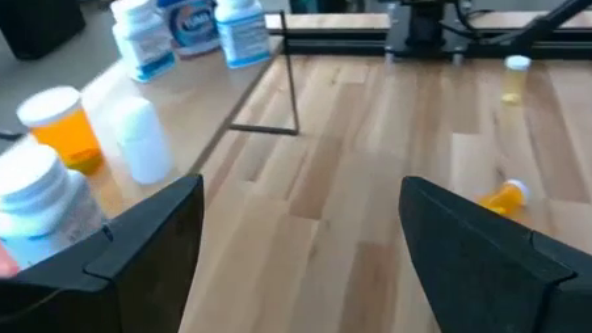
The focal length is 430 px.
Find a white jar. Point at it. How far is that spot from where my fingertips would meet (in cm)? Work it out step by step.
Where the fingertips would meet: pixel (311, 197), depth ≈ 11.0 cm
White jar: pixel (238, 13), depth ≈ 43.6 cm
Forward = object depth - fingertip depth = 43.6 - 11.0 = 32.6 cm
Right of the fingertips ≈ -4.5 cm
Down from the fingertips ≈ -13.1 cm
Straight-line distance = √(forward² + right² + down²) = √(32.6² + (-4.5)² + (-13.1)²) = 35.4 cm
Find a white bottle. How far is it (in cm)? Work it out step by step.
Pixel: (142, 34)
Edges: (118, 47), (164, 24)
Size in the image = √((164 - 118)² + (47 - 24)²) = 51 px
Physical size ≈ 5.4 cm
Distance from the camera = focal length × physical size / size in the image = 430 × 5.4 / 51 = 45.5 cm
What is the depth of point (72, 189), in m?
0.24
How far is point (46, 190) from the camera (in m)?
0.22
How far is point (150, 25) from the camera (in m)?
0.45
